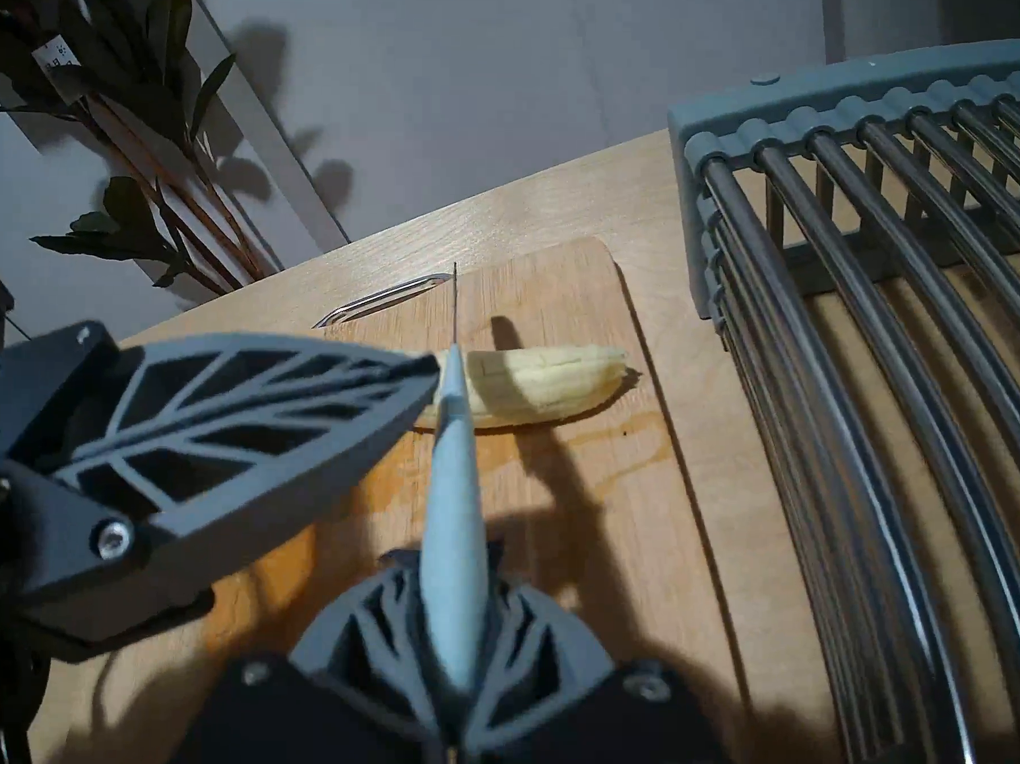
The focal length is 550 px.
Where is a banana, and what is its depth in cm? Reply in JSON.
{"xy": [536, 383], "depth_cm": 19.8}
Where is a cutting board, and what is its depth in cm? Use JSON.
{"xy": [587, 505], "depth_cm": 18.4}
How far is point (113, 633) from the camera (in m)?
0.100
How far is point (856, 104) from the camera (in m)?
0.143
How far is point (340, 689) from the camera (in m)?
0.075
